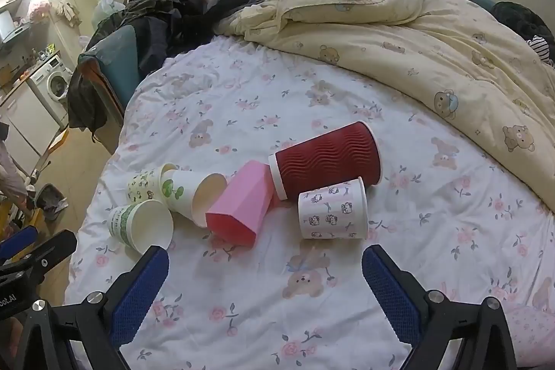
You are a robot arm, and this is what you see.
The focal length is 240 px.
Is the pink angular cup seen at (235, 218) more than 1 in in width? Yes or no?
yes
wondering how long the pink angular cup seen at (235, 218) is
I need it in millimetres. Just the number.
107
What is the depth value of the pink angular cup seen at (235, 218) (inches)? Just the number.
9.4
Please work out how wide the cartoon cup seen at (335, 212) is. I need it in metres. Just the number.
0.071
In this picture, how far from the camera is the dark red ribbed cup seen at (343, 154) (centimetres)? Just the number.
25.5
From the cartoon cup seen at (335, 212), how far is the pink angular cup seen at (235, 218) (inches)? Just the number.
4.0
